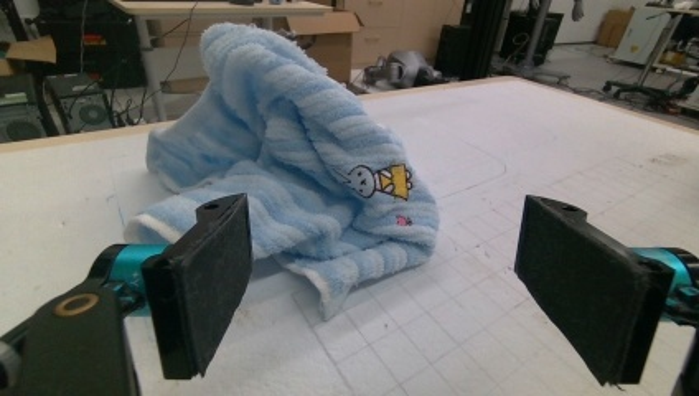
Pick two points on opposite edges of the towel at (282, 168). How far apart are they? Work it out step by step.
Physical size ≈ 19.9 cm
Endpoints: (171, 125), (436, 230)
Apparent size = √((436 − 171)² + (230 − 125)²) = 285 px
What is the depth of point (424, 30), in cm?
292.5
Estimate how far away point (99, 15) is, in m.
1.74
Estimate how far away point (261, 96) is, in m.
0.22
